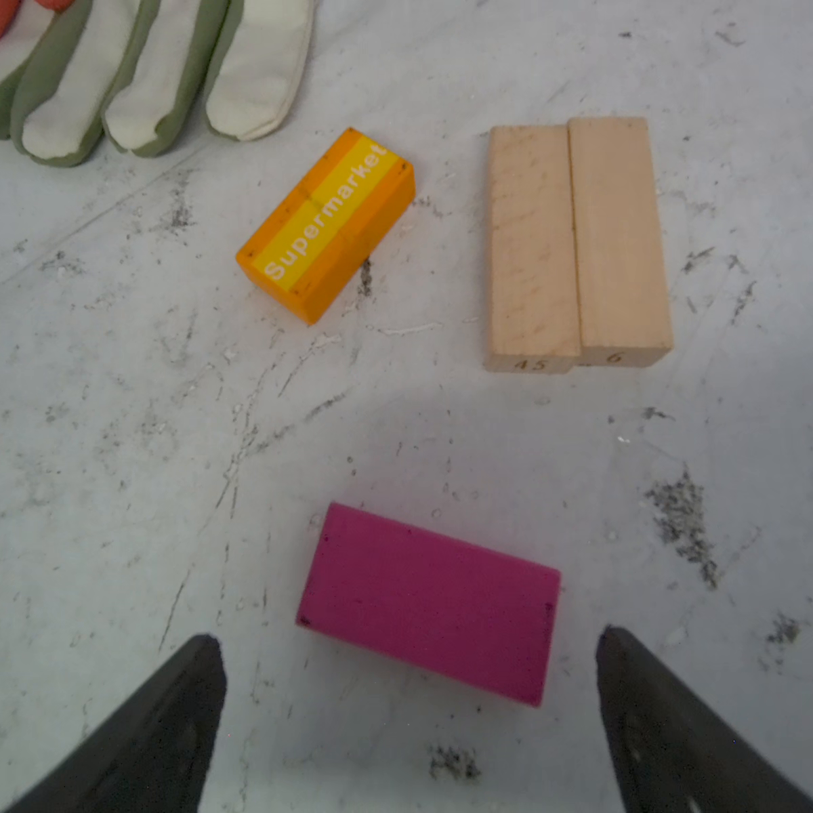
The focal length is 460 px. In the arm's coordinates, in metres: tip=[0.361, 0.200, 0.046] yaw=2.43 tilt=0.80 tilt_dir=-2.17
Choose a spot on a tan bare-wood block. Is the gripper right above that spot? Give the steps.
Tan bare-wood block: at (531, 215)
Where the gripper would land: (406, 641)
Offset right in the image ≈ 0.039 m
Offset up in the image ≈ 0.111 m
Image right, in the arm's axes = (cos(yaw), sin(yaw)) = (cos(2.43), sin(2.43)) = (-0.757, 0.653)
Image up, in the arm's axes = (-sin(yaw), cos(yaw)) = (-0.653, -0.757)
Move = offset right × image right + offset up × image up = 0.039 × (-0.757, 0.653) + 0.111 × (-0.653, -0.757) = (-0.102, -0.059) m
New position = tip + move = (0.361, 0.200) + (-0.102, -0.059) = (0.259, 0.141) m
Distance to move = √((-0.102)² + (-0.059)²) = 0.118 m
Lined up (within 0.02 m)? 0.118 ≥ 0.02, so no
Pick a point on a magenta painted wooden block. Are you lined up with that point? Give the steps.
Magenta painted wooden block: at (441, 602)
Where the gripper would land: (406, 641)
Offset right in the image ≈ 0.008 m
Offset up in the image ≈ 0.009 m
Image right, in the arm's axes = (cos(yaw), sin(yaw)) = (cos(2.43), sin(2.43)) = (-0.757, 0.653)
Image up, in the arm's axes = (-sin(yaw), cos(yaw)) = (-0.653, -0.757)
Move = offset right × image right + offset up × image up = 0.008 × (-0.757, 0.653) + 0.009 × (-0.653, -0.757) = (-0.012, -0.002) m
New position = tip + move = (0.361, 0.200) + (-0.012, -0.002) = (0.349, 0.198) m
Distance to move = √((-0.012)² + (-0.002)²) = 0.012 m
Lined up (within 0.02 m)? 0.012 < 0.02, so yes
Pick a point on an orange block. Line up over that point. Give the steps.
Orange block: at (301, 258)
Where the gripper would land: (406, 641)
Offset right in the image ≈ -0.031 m
Offset up in the image ≈ 0.100 m
Image right, in the arm's axes = (cos(yaw), sin(yaw)) = (cos(2.43), sin(2.43)) = (-0.757, 0.653)
Image up, in the arm's axes = (-sin(yaw), cos(yaw)) = (-0.653, -0.757)
Move = offset right × image right + offset up × image up = -0.031 × (-0.757, 0.653) + 0.100 × (-0.653, -0.757) = (-0.042, -0.096) m
New position = tip + move = (0.361, 0.200) + (-0.042, -0.096) = (0.319, 0.104) m
Distance to move = √((-0.042)² + (-0.096)²) = 0.105 m
Lined up before the move (within 0.02 m)? 0.105 ≥ 0.02, so no
